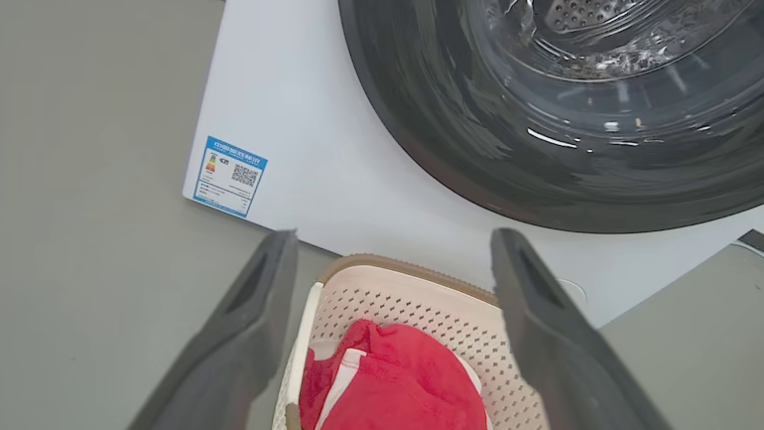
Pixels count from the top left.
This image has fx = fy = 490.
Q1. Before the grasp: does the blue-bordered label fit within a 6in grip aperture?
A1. Yes.

